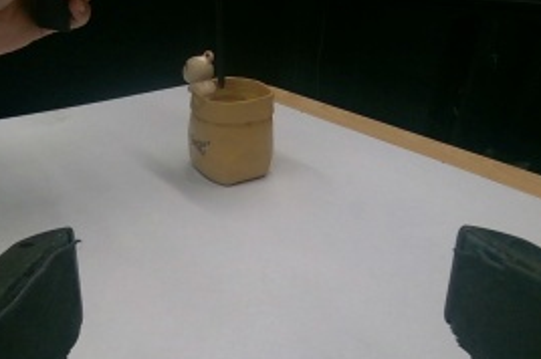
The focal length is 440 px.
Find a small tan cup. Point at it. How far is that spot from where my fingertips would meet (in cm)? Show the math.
Where the fingertips would meet: at (258, 245), depth ≈ 11.2 cm
Small tan cup: at (231, 136), depth ≈ 37.0 cm
Ahead = object depth - fingertip depth = 37.0 - 11.2 = 25.8 cm
Right of the fingertips ≈ -0.2 cm
Down from the fingertips ≈ -7.7 cm
Straight-line distance = √(ahead² + right² + down²) = √(25.8² + (-0.2)² + (-7.7)²) = 26.9 cm
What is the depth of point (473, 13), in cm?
107.2
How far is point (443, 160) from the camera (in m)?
0.483
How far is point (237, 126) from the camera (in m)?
0.366
